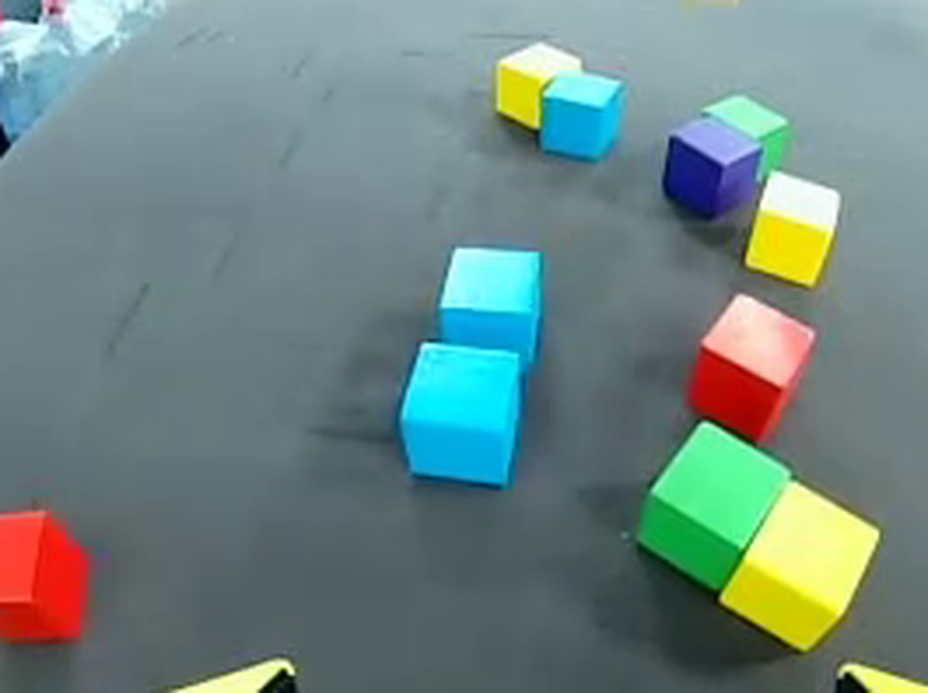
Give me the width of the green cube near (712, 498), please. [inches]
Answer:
1 in.
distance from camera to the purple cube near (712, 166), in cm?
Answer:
29 cm.
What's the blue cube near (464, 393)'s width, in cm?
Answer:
3 cm.
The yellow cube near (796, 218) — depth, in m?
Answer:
0.27 m.
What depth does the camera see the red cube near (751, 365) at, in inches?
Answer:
9 in.
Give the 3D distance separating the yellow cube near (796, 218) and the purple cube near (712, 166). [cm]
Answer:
5 cm.
